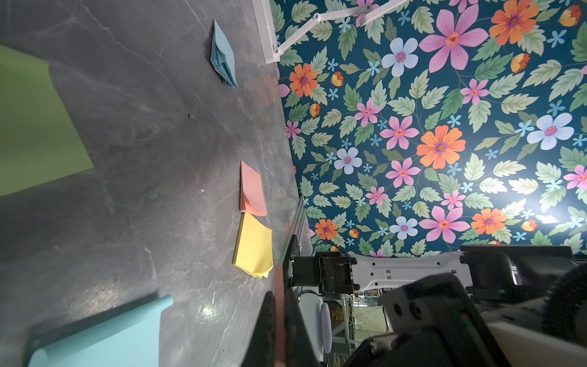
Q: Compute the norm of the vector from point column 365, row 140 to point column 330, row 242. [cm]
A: 40.8cm
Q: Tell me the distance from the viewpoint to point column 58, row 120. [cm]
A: 11.6cm
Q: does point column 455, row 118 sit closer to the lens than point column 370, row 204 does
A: yes
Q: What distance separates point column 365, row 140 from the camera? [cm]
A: 67.3cm
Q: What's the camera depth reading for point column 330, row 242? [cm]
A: 84.7cm
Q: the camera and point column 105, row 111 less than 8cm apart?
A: no
